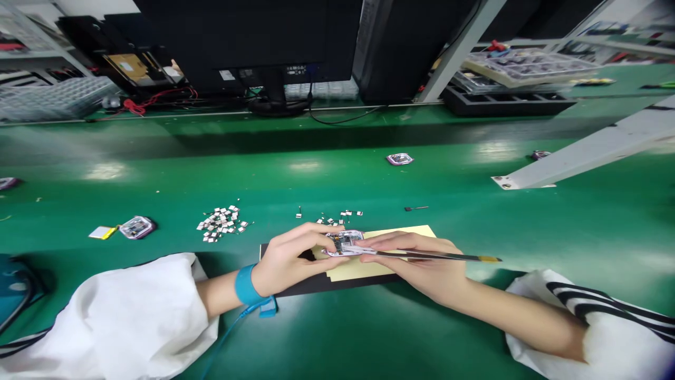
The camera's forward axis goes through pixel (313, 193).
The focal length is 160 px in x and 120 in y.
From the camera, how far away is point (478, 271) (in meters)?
0.225

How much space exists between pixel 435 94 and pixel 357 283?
69.3cm

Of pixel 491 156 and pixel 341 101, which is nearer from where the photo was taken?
pixel 491 156

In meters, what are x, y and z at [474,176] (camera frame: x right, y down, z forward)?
(0.326, -0.046, 0.331)

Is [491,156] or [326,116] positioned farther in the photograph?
[326,116]

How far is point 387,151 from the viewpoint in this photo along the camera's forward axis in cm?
42.7

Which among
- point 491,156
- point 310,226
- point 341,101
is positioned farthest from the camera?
point 341,101

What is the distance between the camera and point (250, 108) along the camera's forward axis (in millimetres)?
539

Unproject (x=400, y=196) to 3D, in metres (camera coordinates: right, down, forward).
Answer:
(0.158, 0.009, 0.298)

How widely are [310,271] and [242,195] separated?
0.213 m

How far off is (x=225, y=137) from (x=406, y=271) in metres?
0.722

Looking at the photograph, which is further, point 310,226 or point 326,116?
point 326,116

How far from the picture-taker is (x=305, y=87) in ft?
1.714

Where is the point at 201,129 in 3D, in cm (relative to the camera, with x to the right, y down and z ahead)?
(-42.8, -32.1, 62.2)

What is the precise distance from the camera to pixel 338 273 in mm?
218

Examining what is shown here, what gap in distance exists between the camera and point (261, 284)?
0.556 feet

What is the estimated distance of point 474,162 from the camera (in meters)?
0.363

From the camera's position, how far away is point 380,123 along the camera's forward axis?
46.7cm

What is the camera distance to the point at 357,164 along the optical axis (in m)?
0.370

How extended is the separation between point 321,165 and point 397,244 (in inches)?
10.59

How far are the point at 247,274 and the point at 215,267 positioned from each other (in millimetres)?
86

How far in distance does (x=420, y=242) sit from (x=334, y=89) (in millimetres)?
623

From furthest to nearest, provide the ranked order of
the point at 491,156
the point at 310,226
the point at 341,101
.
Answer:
the point at 341,101
the point at 491,156
the point at 310,226
